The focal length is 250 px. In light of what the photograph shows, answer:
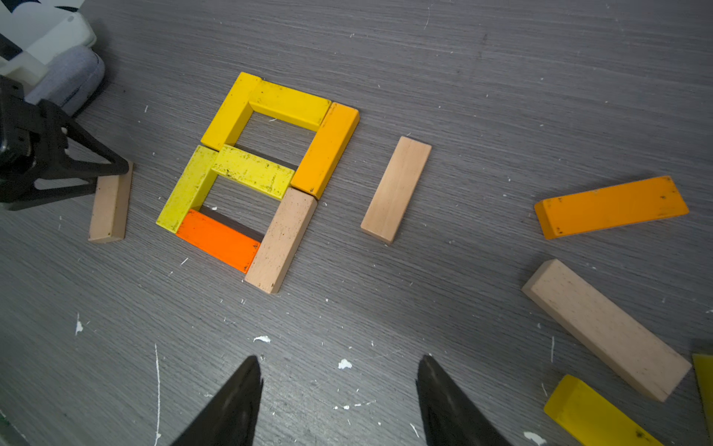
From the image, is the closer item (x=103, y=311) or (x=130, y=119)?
(x=103, y=311)

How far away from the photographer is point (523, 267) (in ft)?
0.639

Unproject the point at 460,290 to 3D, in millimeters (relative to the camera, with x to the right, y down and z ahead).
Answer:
(92, 49, 199)

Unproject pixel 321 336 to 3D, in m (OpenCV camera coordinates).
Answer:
(-0.020, 0.088, 0.211)

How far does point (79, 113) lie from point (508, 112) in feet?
1.801

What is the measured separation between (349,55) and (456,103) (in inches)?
5.18

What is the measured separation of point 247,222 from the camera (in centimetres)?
25.4

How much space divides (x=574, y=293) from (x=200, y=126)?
1.285ft

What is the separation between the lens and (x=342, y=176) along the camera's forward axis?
0.246 meters

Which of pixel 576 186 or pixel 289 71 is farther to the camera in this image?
pixel 289 71

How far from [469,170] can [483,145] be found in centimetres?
2.7

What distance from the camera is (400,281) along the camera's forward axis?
0.210 metres

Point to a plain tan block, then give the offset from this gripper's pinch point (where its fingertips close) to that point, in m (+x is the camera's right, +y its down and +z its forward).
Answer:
(110, 205), offset (-0.264, -0.071, 0.183)

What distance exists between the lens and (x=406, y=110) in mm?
251

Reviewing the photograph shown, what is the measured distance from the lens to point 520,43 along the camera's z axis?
0.245 meters

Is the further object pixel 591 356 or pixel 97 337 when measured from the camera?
pixel 97 337

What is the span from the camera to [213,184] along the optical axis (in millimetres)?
275

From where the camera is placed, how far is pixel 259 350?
0.219 meters
